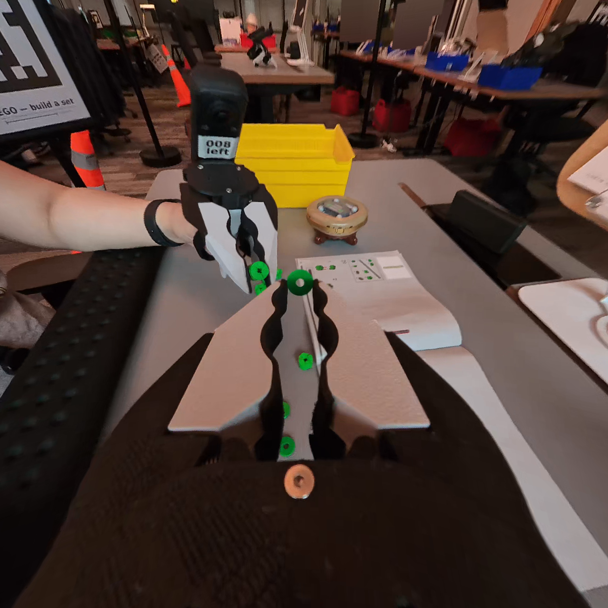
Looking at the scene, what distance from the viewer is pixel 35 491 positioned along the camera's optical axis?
18.6 cm

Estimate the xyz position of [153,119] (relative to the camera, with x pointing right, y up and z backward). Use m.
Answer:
(-2.176, 2.660, -3.678)

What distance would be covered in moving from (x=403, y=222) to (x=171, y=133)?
12.765 ft

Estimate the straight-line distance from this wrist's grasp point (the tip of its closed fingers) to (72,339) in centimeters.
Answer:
28.4

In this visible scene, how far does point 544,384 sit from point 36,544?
456mm

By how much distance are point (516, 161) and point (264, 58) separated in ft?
5.992

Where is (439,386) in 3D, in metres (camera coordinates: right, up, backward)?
(0.039, -0.024, -0.074)

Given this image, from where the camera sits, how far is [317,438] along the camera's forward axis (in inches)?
9.19

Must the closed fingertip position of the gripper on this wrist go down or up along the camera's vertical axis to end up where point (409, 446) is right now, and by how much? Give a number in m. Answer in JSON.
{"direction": "down", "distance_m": 0.047}

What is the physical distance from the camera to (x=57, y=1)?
4.287 m

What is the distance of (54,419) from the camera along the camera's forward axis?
22.0 cm

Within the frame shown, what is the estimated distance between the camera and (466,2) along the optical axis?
496.3 centimetres

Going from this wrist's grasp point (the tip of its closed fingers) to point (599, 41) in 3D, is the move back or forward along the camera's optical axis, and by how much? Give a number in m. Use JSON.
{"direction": "forward", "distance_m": 1.793}

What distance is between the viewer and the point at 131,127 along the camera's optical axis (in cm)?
336.5

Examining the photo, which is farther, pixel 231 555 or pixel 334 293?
pixel 334 293

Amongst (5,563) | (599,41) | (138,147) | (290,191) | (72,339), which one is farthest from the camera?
(138,147)

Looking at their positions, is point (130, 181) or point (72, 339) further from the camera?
point (130, 181)

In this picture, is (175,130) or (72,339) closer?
(72,339)

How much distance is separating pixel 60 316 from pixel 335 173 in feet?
1.525

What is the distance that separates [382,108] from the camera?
10.793ft

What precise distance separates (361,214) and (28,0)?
79.3 centimetres

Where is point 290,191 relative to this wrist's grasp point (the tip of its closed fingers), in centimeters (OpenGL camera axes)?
(-2.5, 20.8, -34.7)

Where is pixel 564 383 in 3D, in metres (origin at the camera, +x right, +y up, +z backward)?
(0.281, -0.086, -0.276)

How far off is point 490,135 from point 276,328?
371.6 centimetres

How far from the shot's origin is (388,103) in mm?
3356

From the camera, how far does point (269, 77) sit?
4.339ft

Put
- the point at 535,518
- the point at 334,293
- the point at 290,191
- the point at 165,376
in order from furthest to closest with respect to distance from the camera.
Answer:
the point at 290,191, the point at 535,518, the point at 334,293, the point at 165,376
